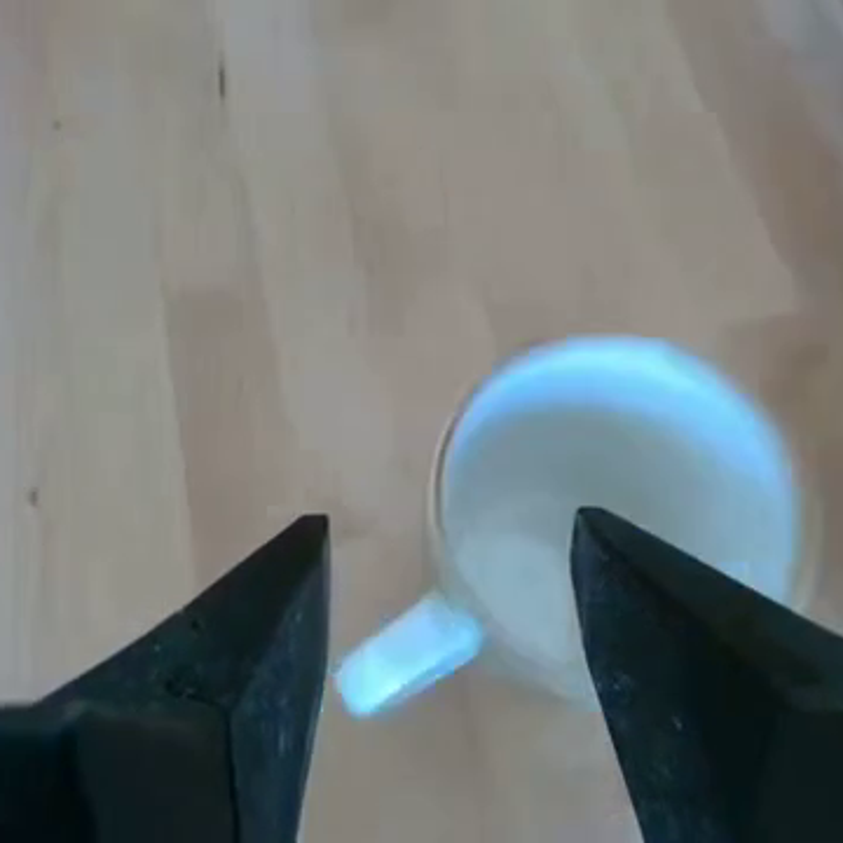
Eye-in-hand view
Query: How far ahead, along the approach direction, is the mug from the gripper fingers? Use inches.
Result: 3.6 inches
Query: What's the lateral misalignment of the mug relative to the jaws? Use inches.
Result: Right 2.0 inches
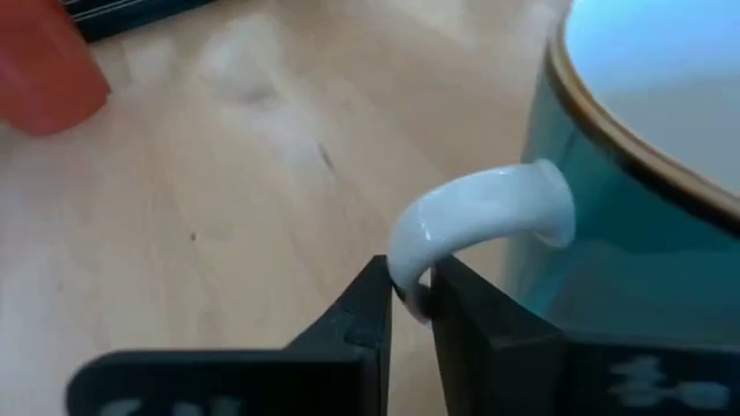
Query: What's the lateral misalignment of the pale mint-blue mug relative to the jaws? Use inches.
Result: Right 1.5 inches
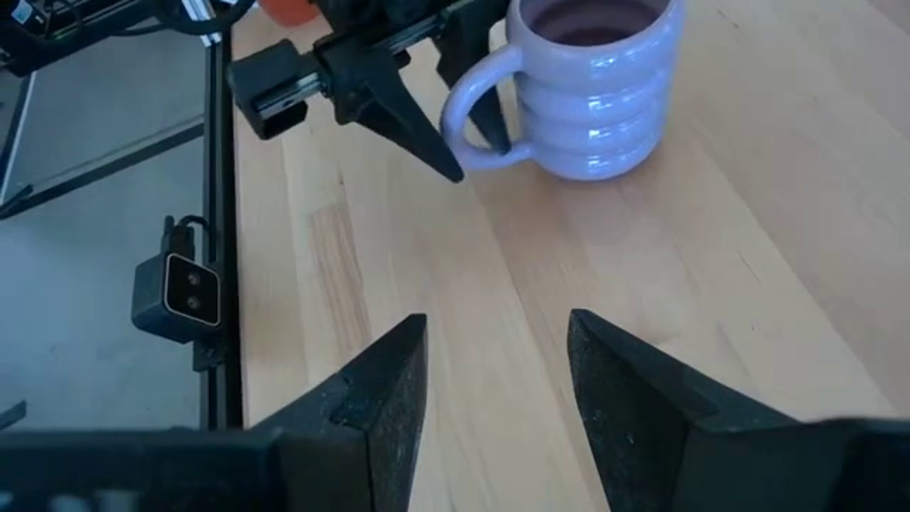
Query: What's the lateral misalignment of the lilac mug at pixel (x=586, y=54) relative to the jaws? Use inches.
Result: Right 1.9 inches
